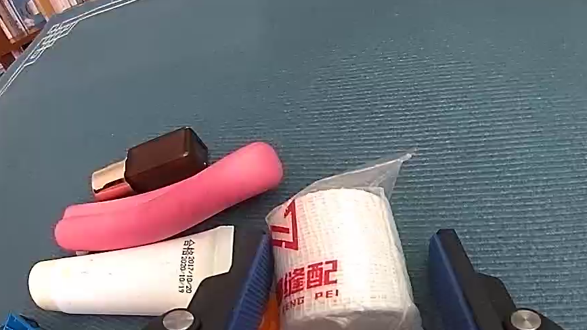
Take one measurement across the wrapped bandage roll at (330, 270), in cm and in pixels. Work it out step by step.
Physical size ~ 3.5 cm
Edges: (274, 277), (405, 262)
Size in pixels = sqrt((405 - 274)**2 + (277 - 262)**2) = 132 px
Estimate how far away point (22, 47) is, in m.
1.209
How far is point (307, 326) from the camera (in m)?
0.095
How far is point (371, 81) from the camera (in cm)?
19.0
